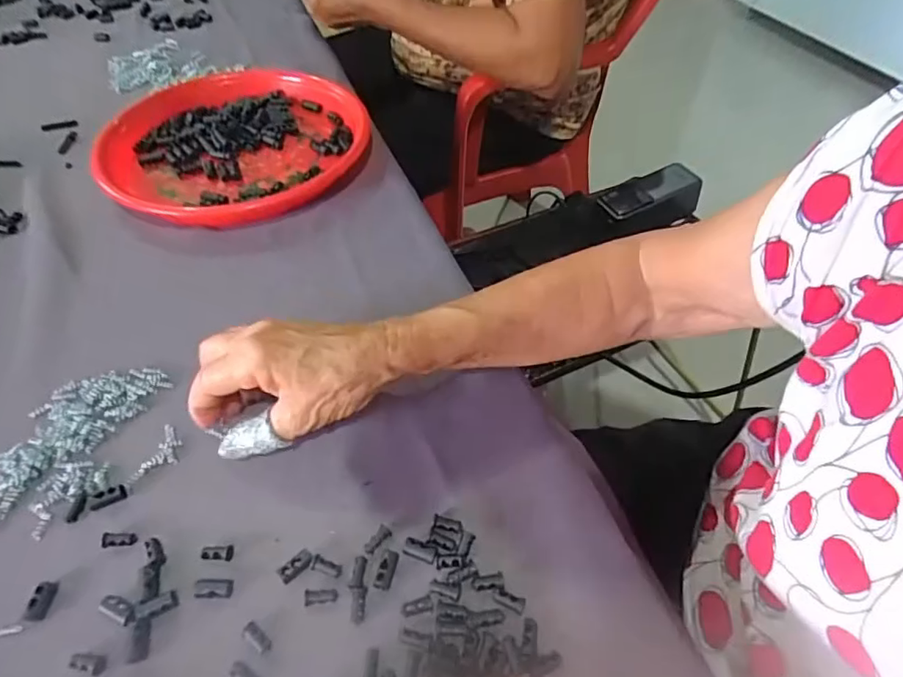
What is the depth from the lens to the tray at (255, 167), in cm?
55.4
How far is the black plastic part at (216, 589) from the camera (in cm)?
29.5
